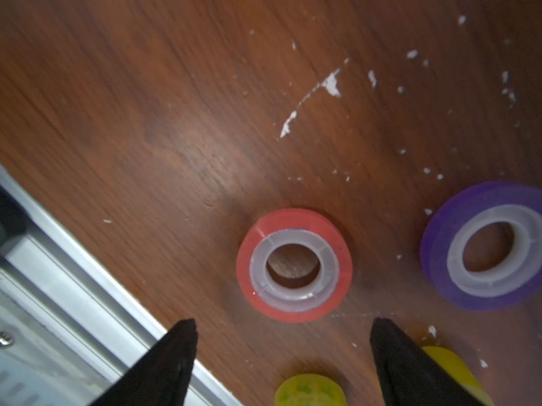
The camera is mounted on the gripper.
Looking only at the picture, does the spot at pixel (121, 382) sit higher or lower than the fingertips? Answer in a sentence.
The spot at pixel (121, 382) is lower in the picture.
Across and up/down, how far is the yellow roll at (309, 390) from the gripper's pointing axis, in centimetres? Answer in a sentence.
Aligning the claw with the yellow roll at (309, 390) in the gripper's frame takes 1.9 centimetres to the right and 5.1 centimetres down.
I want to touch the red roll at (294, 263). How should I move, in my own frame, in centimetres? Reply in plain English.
About 1.0 centimetres to the right, 1.5 centimetres up and 2.4 centimetres forward.
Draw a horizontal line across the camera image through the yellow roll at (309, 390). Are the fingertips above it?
Yes.
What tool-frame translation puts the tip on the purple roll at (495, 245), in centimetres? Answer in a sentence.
Move 10.3 centimetres to the right, 2.5 centimetres up and 2.5 centimetres forward.
